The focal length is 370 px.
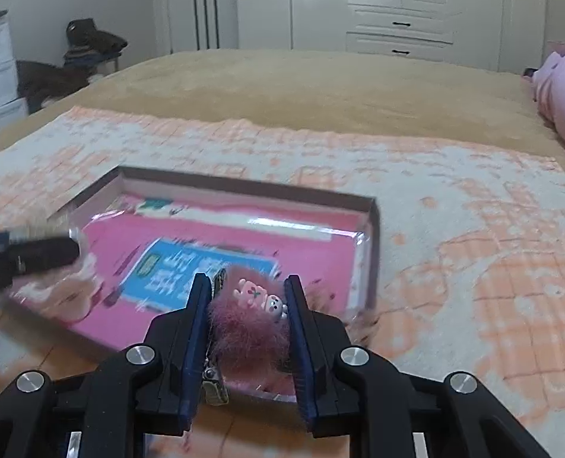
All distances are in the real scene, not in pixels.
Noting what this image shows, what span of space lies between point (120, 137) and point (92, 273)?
0.39 metres

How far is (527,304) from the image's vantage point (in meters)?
0.27

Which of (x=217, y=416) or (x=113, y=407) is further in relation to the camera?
(x=217, y=416)

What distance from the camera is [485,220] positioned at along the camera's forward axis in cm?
37.2

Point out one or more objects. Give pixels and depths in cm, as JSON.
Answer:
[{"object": "fuzzy pink hair clip", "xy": [250, 329], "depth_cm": 10.1}]

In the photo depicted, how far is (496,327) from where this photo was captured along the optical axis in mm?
252

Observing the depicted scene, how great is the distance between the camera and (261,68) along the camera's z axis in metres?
1.14

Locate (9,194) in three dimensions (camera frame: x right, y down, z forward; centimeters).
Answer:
(-38.2, -4.1, 40.6)

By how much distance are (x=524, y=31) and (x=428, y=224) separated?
8.874 feet

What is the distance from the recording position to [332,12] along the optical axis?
87.63 inches

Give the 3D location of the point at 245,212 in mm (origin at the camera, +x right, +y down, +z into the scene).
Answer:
(-39, -17, 384)

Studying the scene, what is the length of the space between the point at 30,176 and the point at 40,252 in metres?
0.41

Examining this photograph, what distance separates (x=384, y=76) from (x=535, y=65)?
202.2 centimetres

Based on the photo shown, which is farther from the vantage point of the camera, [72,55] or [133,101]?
[72,55]

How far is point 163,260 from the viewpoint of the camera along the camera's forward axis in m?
0.32

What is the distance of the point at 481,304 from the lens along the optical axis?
274 millimetres

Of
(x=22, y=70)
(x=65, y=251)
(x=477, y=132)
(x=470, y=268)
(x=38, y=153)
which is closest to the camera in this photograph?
(x=65, y=251)

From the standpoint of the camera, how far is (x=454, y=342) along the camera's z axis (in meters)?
0.24
